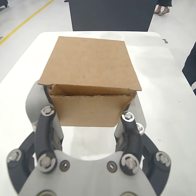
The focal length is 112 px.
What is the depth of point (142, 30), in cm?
104.6
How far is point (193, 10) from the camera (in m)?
2.630
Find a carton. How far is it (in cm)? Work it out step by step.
Position in the image: (89, 73)
Edge pixels: (38, 80), (139, 84)
Size in the image = √((139 − 38)² + (84 − 80)²) = 101 px
Actual size ≈ 8.1 cm
Depth = focal length × actual size ÷ size in the image = 112 × 8.1 ÷ 101 = 9.0 cm
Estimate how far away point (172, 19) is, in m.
2.243
